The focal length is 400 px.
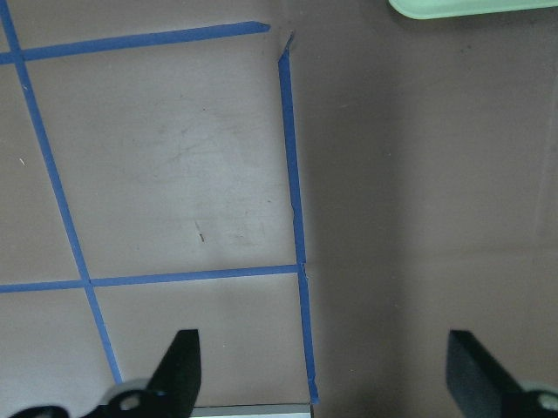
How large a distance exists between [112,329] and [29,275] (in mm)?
109

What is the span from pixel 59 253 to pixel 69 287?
0.042 m

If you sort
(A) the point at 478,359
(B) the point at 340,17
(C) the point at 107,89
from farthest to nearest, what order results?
(C) the point at 107,89 → (B) the point at 340,17 → (A) the point at 478,359

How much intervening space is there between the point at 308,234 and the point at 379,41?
0.634ft

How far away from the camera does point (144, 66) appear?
0.364 m

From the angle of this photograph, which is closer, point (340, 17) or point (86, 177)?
point (340, 17)

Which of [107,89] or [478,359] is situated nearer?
[478,359]

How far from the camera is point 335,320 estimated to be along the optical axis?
1.488ft

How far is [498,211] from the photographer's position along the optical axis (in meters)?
0.400

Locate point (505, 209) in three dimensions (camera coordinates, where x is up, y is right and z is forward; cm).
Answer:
(0.1, 22.1, 39.9)

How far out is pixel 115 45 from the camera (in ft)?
1.176

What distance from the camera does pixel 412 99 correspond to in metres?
0.367

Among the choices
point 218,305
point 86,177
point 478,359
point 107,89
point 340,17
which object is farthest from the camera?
point 218,305

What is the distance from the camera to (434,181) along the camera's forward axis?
0.393 meters

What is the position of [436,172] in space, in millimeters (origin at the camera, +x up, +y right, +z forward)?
(36, 149, 390)

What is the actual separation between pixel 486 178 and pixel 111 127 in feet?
1.191

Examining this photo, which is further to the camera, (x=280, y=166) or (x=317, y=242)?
(x=317, y=242)

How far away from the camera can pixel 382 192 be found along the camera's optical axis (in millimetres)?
399

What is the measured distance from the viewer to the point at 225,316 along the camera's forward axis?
45.7 cm

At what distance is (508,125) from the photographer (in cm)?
37.1

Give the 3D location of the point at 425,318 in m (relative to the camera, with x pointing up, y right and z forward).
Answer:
(-0.119, 0.160, 0.448)

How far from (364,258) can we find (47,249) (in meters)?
0.339

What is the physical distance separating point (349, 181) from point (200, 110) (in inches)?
6.20
